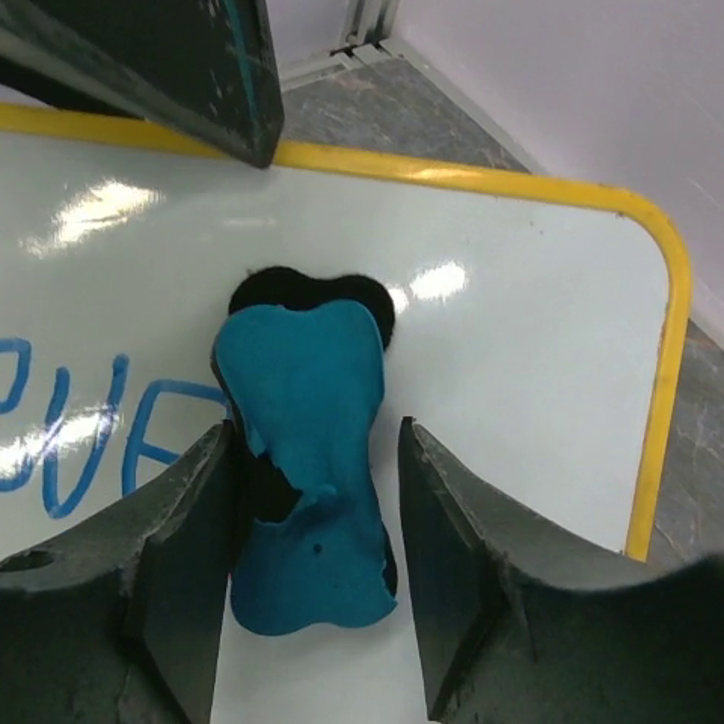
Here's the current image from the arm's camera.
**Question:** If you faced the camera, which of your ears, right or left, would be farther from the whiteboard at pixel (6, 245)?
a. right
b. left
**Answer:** b. left

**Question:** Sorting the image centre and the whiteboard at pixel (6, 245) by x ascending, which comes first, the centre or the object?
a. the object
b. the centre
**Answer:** a. the object

